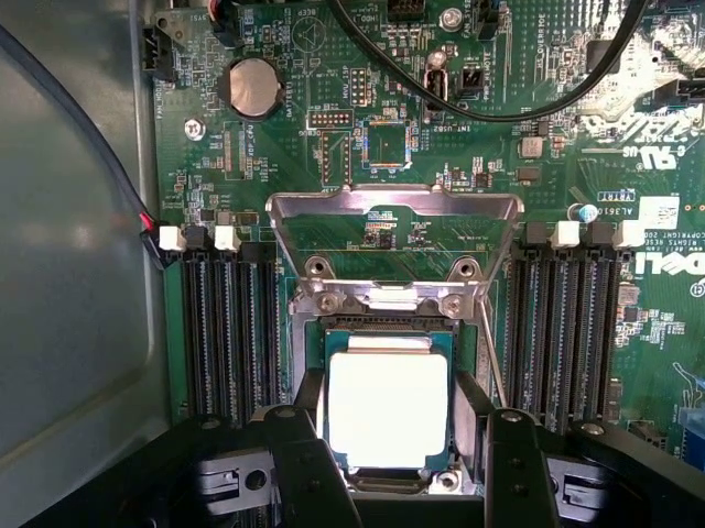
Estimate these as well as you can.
Question: I want to know how far the green motherboard at pixel <463, 132> is from the camera. Give it in cm.
Answer: around 15.7 cm

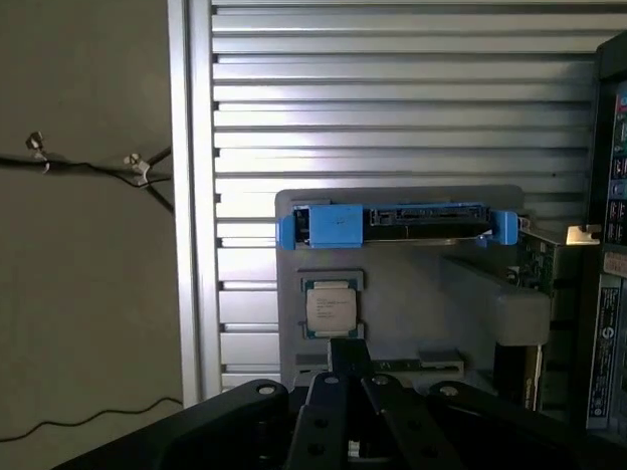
Question: I want to know how far the point at <152, 344> is from the camera. Give it in cm.
Answer: around 117.4 cm

